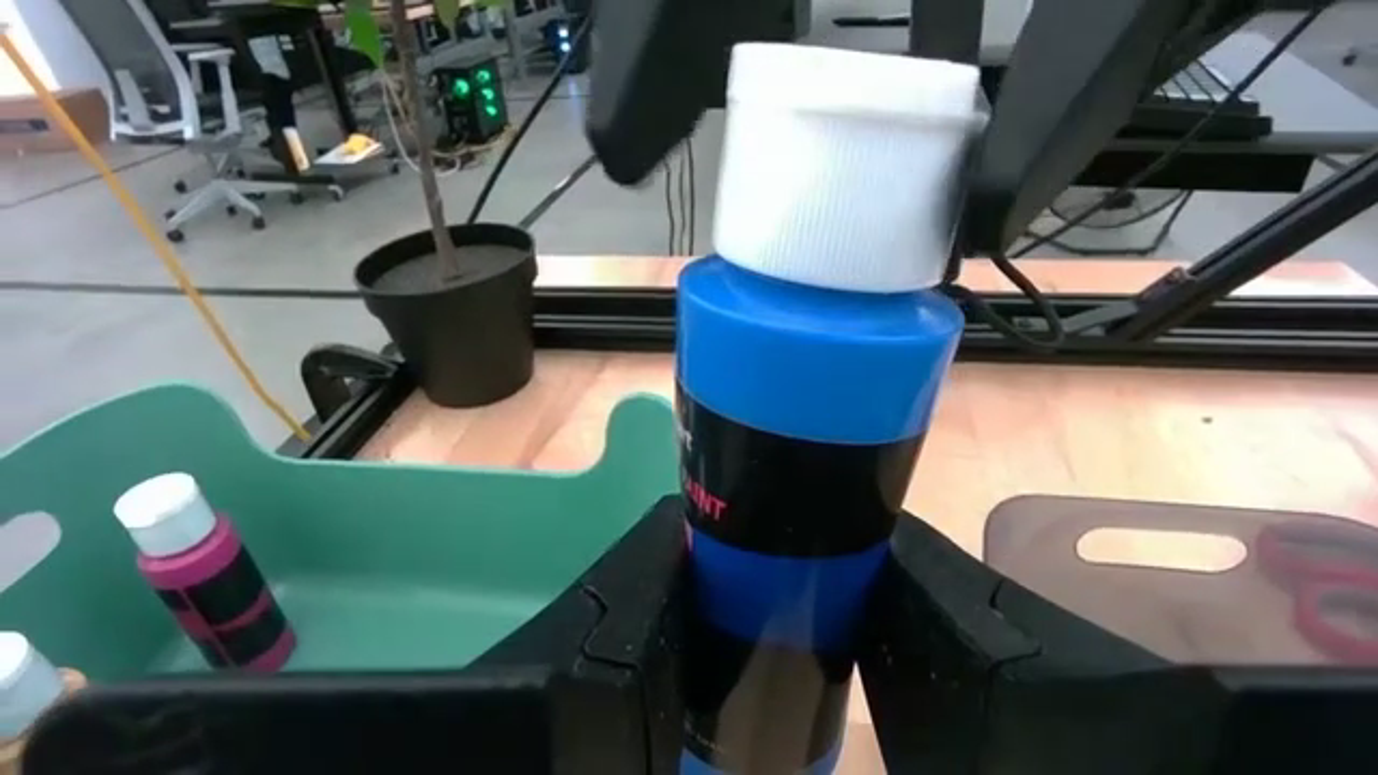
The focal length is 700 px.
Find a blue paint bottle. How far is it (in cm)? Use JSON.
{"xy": [821, 326], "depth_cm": 6.9}
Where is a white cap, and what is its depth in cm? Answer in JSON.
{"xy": [853, 121], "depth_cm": 6.5}
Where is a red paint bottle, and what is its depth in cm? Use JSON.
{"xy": [199, 569], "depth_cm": 27.9}
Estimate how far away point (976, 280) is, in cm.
56.1
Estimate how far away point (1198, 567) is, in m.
0.263
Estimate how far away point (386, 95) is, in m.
3.934
